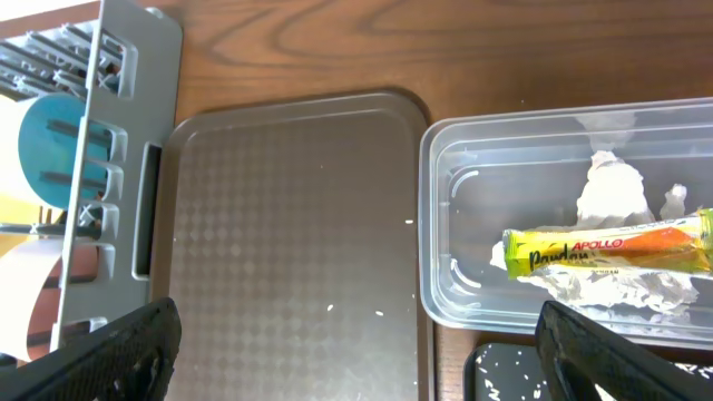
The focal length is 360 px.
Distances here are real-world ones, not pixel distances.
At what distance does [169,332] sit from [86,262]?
0.328 m

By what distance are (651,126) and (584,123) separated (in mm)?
65

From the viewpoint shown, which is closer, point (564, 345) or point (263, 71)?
point (564, 345)

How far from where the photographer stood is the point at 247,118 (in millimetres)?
403

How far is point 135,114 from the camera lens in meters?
0.388

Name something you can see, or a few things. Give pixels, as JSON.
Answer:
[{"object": "clear container", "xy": [480, 199]}]

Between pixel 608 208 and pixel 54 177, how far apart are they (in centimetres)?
50.3

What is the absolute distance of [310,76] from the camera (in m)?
0.392

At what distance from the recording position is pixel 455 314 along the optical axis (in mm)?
305

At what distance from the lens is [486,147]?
0.320m

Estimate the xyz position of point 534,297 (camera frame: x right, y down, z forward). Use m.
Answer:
(0.147, 0.081, 0.292)

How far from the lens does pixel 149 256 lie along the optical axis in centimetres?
39.9

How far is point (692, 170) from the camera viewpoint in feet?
0.898

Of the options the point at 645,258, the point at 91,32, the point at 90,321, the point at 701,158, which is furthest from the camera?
the point at 91,32

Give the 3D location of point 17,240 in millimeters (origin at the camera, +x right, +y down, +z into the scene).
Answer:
(-363, 45, 387)

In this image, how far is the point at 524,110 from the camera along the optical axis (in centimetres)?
32.3

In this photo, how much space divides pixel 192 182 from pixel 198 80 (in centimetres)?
12.6

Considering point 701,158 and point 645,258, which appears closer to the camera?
point 645,258
